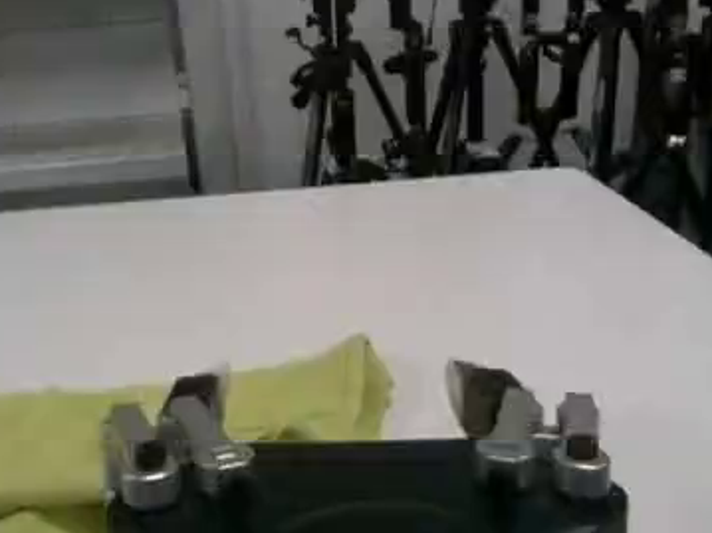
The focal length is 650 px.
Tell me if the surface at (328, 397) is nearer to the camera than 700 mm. Yes
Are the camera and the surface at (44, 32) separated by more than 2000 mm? No
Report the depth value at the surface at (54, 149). 1177 mm
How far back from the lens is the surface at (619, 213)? 565 mm
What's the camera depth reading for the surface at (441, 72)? 1246 mm
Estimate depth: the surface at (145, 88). 1381 mm
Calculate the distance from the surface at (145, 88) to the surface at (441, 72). 639 mm
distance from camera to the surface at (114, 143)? 1192 mm
